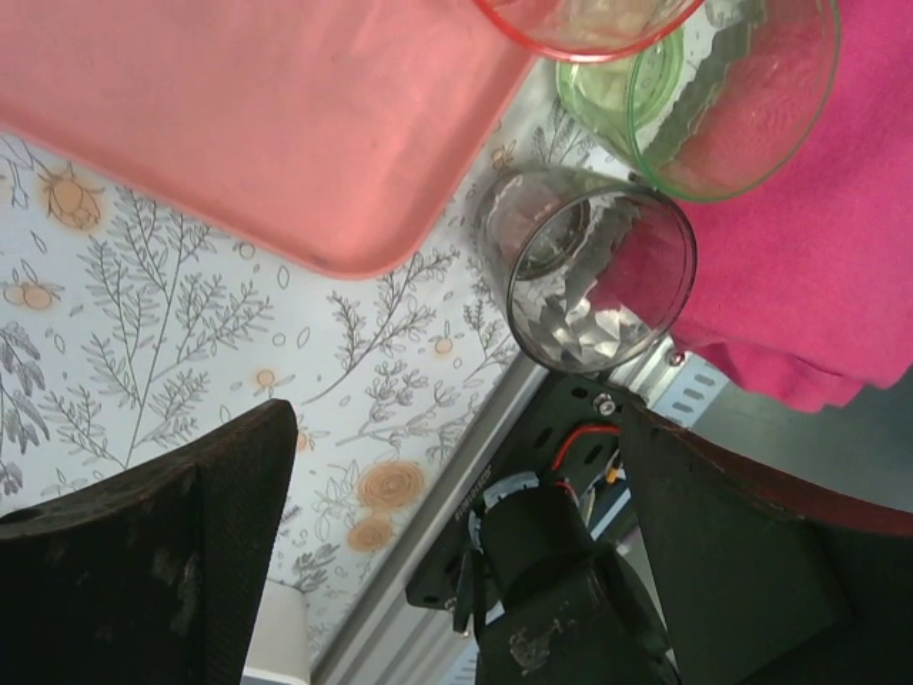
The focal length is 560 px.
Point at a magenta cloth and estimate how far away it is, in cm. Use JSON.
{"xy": [801, 307], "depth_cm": 26.0}
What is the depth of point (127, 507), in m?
0.077
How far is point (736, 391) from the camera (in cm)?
35.8
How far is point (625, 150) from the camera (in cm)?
18.3
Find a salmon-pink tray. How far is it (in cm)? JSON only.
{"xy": [318, 127], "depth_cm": 21.8}
